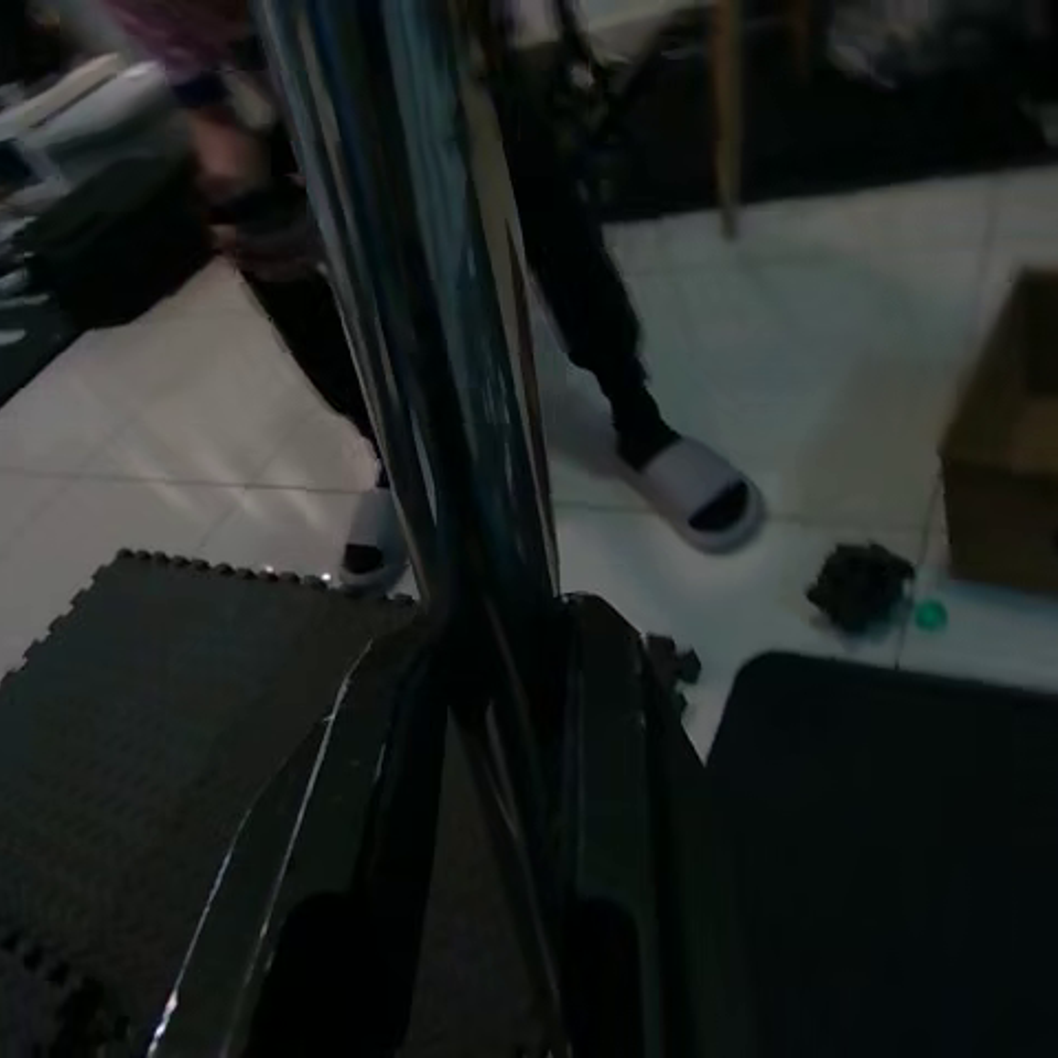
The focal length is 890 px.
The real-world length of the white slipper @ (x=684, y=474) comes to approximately 13.9 cm.
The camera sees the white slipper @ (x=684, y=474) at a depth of 96.9 cm.
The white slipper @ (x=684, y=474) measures 8.9 cm across.
